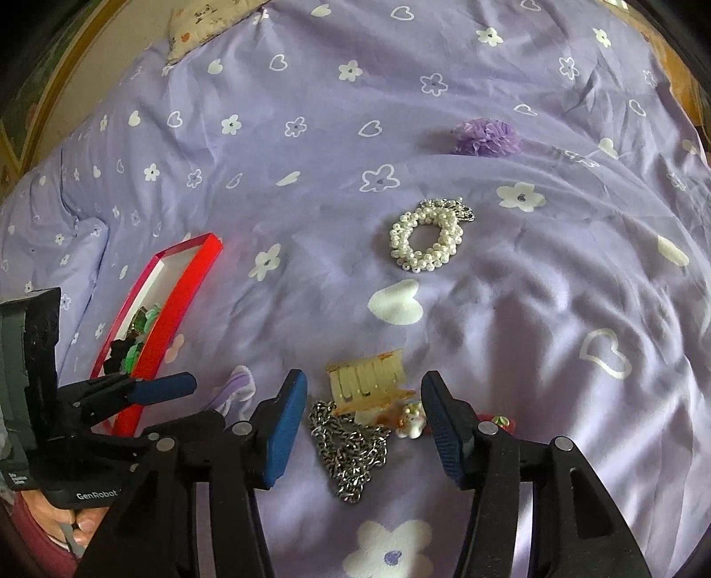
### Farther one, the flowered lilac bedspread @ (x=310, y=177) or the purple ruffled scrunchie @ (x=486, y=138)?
The flowered lilac bedspread.

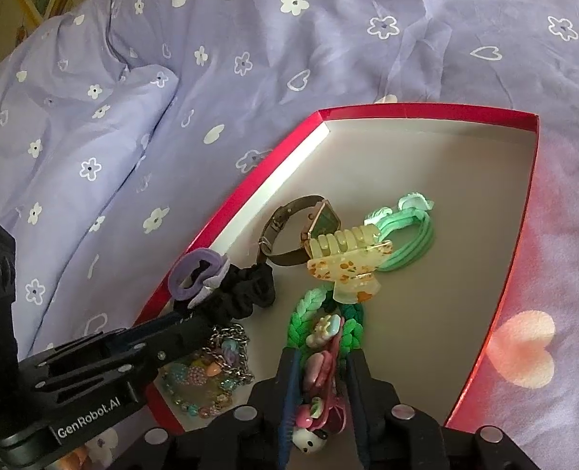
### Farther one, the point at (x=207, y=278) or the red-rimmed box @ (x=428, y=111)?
The red-rimmed box @ (x=428, y=111).

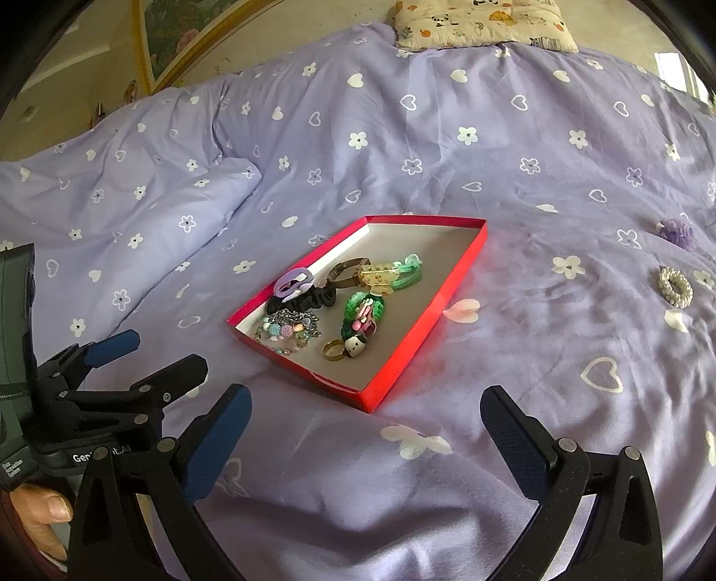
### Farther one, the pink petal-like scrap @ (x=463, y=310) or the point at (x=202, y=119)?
The point at (x=202, y=119).

